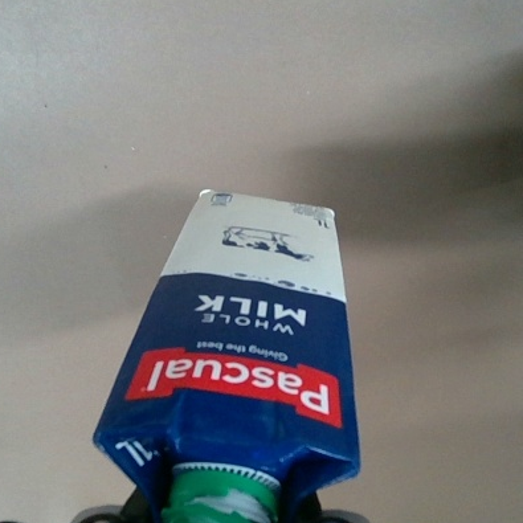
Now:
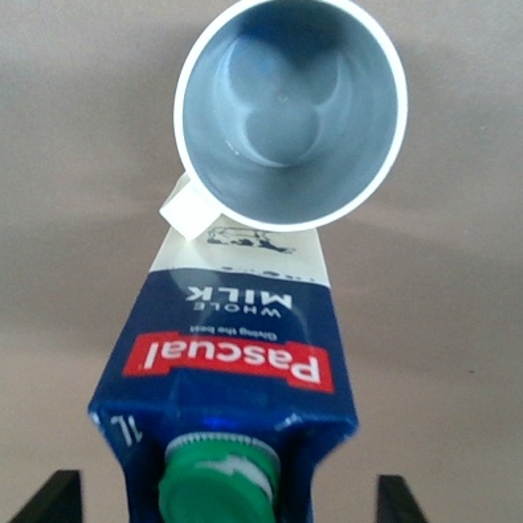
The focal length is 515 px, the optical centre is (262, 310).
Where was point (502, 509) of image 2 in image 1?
out of view
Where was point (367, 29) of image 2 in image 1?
out of view
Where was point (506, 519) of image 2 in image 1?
out of view
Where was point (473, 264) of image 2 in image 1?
out of view
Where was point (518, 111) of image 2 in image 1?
out of view
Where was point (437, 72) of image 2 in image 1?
out of view
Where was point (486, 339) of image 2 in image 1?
out of view
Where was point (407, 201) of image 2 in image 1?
out of view
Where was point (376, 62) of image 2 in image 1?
out of view
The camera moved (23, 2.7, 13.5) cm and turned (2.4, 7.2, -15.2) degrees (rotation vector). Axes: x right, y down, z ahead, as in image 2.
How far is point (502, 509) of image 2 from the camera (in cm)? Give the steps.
Match in image 1: out of view, so can't triangulate
Depth by eye ≈ 40.4 cm
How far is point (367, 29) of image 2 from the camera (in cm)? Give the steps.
Match in image 1: out of view, so can't triangulate
Depth by eye ≈ 16.6 cm
